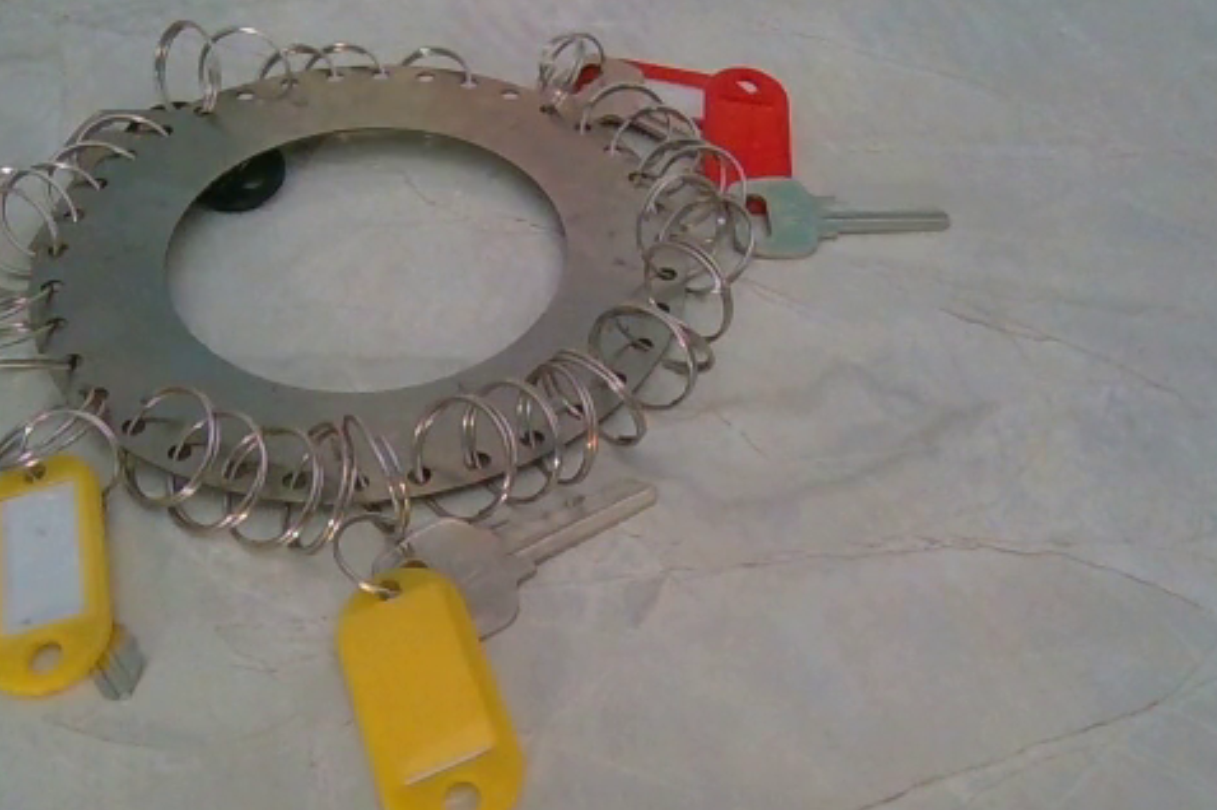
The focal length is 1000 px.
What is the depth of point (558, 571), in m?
0.177
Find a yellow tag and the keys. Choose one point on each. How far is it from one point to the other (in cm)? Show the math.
Yellow tag: pixel (429, 701), depth ≈ 15.2 cm
Keys: pixel (525, 536), depth ≈ 18.1 cm
Difference across the image ≈ 2.8 cm
Depth difference = 18.1 - 15.2 = 2.9 cm
Distance = √(difference across the image² + depth difference²) = √(2.8² + 2.9²) = 4.0 cm
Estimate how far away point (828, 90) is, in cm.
27.3
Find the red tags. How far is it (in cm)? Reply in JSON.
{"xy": [721, 110], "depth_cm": 25.4}
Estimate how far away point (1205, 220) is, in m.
0.243
